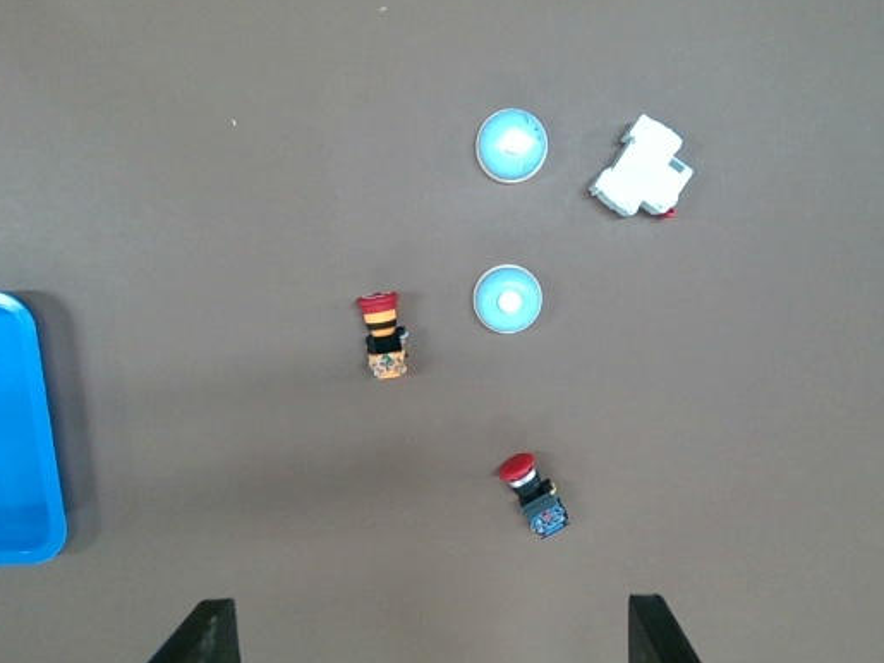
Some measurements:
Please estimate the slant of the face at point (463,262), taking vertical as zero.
~90 degrees

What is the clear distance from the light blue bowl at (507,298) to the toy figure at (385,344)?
~6.5 cm

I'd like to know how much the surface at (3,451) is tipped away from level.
~1 degree

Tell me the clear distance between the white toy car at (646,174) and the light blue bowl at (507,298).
~8.9 cm

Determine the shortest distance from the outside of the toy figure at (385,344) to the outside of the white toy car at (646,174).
~19.5 cm

